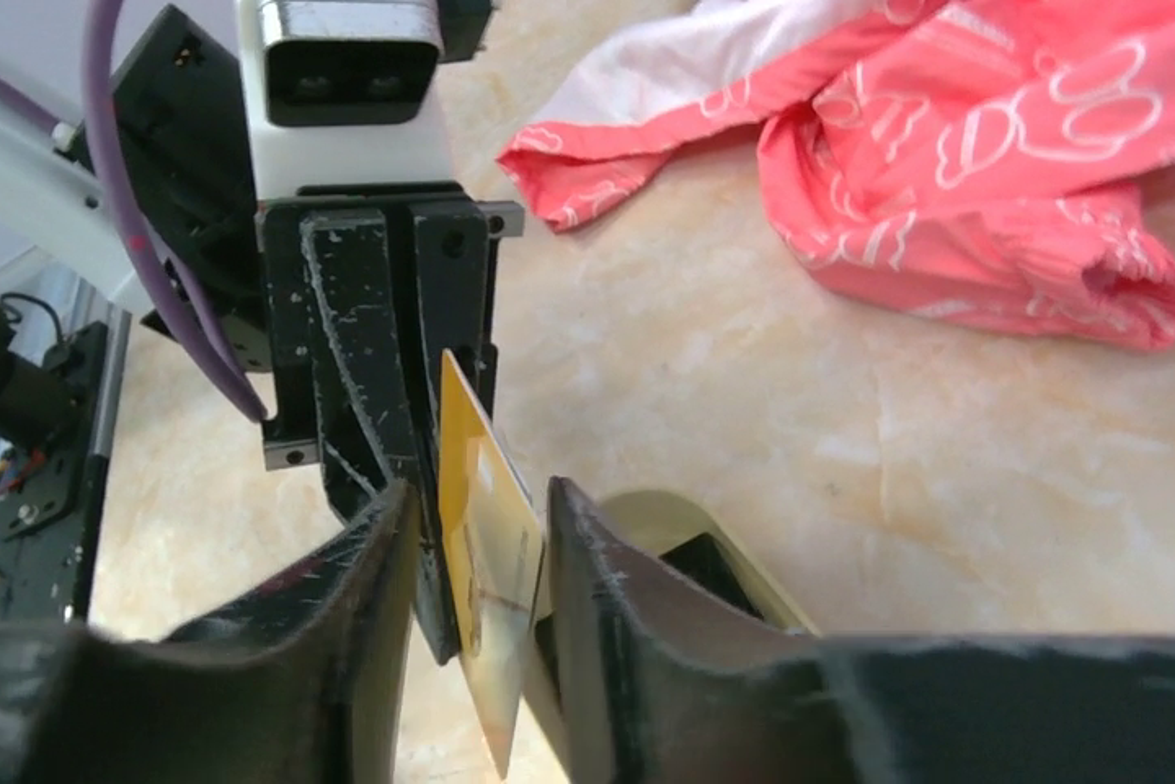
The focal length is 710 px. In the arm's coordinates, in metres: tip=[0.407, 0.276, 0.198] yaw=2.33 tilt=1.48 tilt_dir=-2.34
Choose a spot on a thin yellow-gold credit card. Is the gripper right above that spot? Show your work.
Thin yellow-gold credit card: at (493, 534)
Spot straight below the gripper: (666, 677)
Offset right in the image ≈ -0.002 m
Offset up in the image ≈ -0.005 m (measured in the arm's xy plane; from this camera angle, the point appears above the landing spot)
Image right, in the arm's axes = (cos(yaw), sin(yaw)) = (cos(2.33), sin(2.33)) = (-0.688, 0.725)
Image up, in the arm's axes = (-sin(yaw), cos(yaw)) = (-0.725, -0.688)
Move = offset right * image right + offset up * image up = -0.002 * (-0.688, 0.725) + (-0.005) * (-0.725, -0.688) = (0.005, 0.002) m
Target = tip + move = (0.407, 0.276) + (0.005, 0.002) = (0.412, 0.278) m
Length of the move = sqrt(0.005^2 + 0.002^2) = 0.005 m
Lined up (within 0.02 m)? 0.005 < 0.02, so yes
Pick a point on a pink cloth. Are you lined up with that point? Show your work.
Pink cloth: at (970, 118)
Spot straight below the gripper: (666, 677)
Offset right in the image ≈ 0.160 m
Offset up in the image ≈ 0.174 m
Image right, in the arm's axes = (cos(yaw), sin(yaw)) = (cos(2.33), sin(2.33)) = (-0.688, 0.725)
Image up, in the arm's axes = (-sin(yaw), cos(yaw)) = (-0.725, -0.688)
Move = offset right * image right + offset up * image up = 0.160 * (-0.688, 0.725) + 0.174 * (-0.725, -0.688) = (-0.236, -0.004) m
Target = tip + move = (0.407, 0.276) + (-0.236, -0.004) = (0.171, 0.272) m
Length of the move = sqrt((-0.236)^2 + (-0.004)^2) = 0.236 m
Lined up (within 0.02 m)? 0.236 >= 0.02, so no
